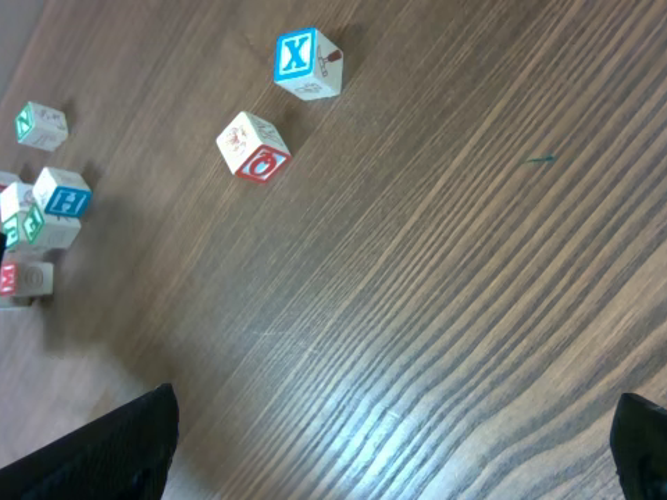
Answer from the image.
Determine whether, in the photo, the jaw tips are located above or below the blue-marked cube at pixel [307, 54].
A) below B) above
A
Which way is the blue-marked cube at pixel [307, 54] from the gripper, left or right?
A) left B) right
A
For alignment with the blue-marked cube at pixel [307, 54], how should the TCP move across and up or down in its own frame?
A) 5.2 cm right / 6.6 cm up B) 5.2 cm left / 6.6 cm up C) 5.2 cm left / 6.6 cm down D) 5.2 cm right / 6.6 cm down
B
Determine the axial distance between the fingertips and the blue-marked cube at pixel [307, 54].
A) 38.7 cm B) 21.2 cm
B
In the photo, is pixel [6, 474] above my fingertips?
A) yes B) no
B
